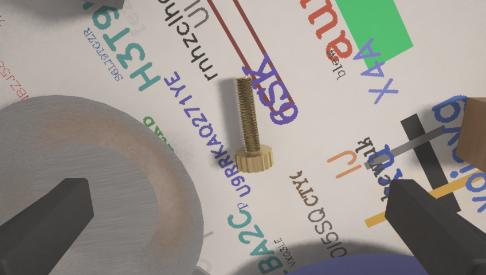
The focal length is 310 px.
Q: Is the plate at (121, 181) rightward of where the gripper currently is? Reply YES or NO.
A: NO
Q: Which is closer, the point at (107, 142) or the point at (193, 204), to the gripper fingertips? Answer in a sentence.
A: Go with the point at (193, 204).
Q: alignment move for the point at (97, 220)? Answer in a sentence.
A: The offset is 11 cm left and 9 cm down.
Q: what depth is the plate at (121, 181) at
Tell me briefly.
A: About 22 cm.
